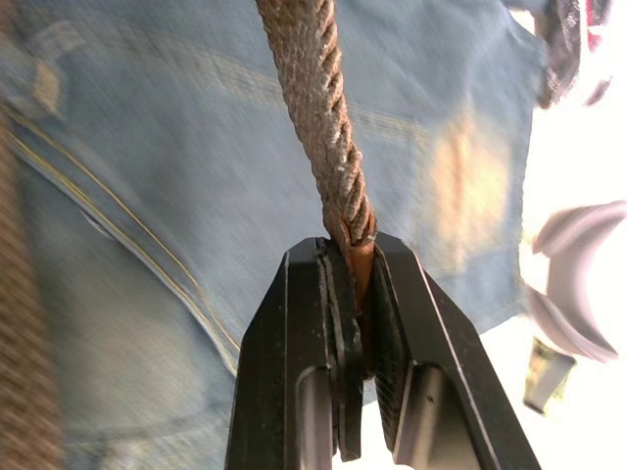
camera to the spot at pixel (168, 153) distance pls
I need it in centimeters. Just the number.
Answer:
14.5
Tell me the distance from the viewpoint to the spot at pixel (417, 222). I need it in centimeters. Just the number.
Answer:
25.7
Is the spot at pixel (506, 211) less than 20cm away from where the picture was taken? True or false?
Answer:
False
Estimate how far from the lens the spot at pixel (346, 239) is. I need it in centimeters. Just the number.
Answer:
7.4
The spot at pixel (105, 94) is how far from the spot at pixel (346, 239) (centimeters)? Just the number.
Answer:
10.8
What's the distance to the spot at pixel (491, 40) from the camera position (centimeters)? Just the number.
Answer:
30.0
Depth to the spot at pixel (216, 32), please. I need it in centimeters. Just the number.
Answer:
15.3
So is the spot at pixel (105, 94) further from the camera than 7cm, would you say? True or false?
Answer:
True
